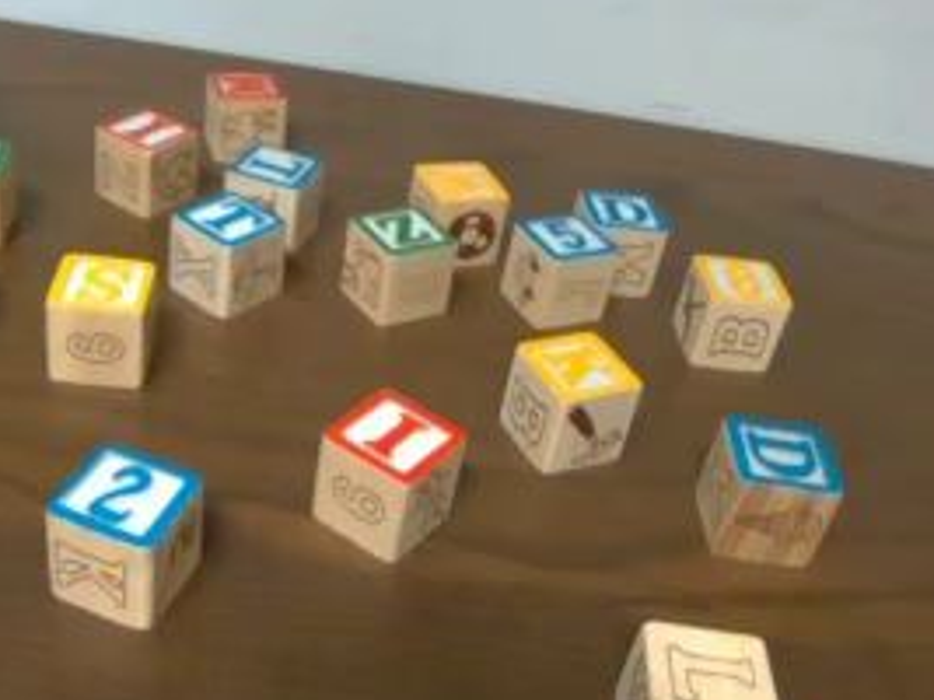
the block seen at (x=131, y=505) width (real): 4 centimeters
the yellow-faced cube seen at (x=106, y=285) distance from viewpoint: 35 centimeters
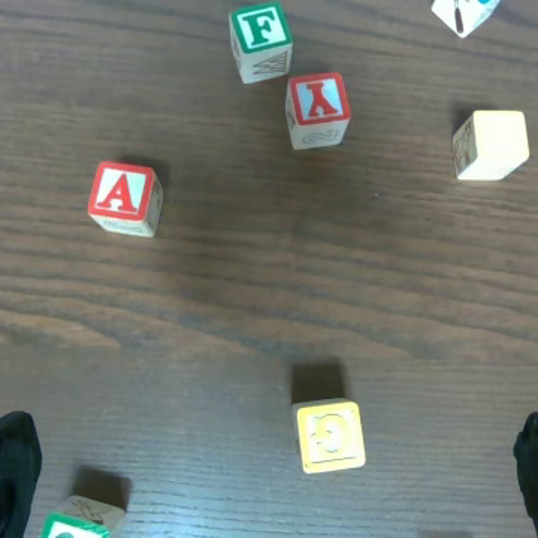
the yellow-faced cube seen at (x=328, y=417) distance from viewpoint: 23 centimeters
